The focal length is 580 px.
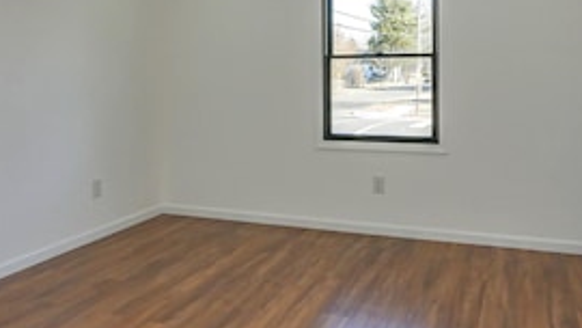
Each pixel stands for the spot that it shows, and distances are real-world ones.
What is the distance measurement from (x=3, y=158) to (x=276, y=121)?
2105 mm

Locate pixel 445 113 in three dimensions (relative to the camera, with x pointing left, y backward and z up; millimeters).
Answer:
(-1174, -4368, 398)

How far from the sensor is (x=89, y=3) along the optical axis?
4364mm

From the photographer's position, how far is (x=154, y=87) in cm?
520

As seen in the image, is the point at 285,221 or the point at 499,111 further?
the point at 285,221

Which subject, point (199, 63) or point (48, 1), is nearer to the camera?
point (48, 1)

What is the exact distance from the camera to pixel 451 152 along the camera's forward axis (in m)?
4.41

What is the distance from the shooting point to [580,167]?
408 cm

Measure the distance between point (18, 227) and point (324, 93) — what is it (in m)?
2.45

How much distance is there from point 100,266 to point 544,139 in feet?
10.5

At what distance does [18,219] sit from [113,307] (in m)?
1.10

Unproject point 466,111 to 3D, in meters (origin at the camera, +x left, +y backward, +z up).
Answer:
(-1.32, -4.31, 0.41)

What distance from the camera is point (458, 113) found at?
4.33 metres

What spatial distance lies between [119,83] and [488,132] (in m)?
2.95

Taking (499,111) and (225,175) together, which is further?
(225,175)

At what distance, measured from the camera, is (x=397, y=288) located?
3.64 metres

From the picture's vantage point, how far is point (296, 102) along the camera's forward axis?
16.0 ft

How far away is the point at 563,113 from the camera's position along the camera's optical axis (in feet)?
13.3

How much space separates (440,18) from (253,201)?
7.26 feet

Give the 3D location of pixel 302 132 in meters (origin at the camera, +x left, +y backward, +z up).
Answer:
(-0.10, -4.88, 0.28)

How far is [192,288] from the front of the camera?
3650 mm
